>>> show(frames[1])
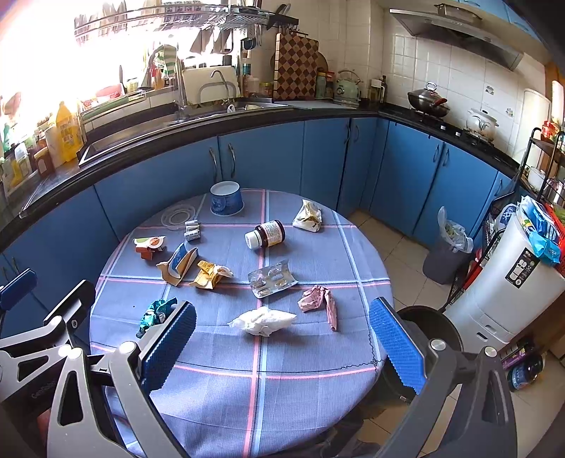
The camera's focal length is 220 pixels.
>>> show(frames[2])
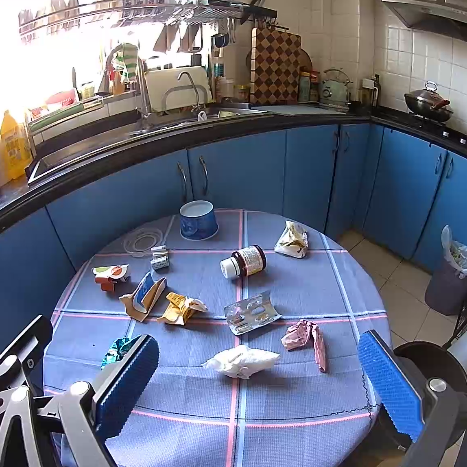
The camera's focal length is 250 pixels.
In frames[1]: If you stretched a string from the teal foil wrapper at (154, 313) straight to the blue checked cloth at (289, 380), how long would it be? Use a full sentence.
Going straight from the teal foil wrapper at (154, 313) to the blue checked cloth at (289, 380) covers 21.5 cm.
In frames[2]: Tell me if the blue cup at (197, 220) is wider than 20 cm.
no
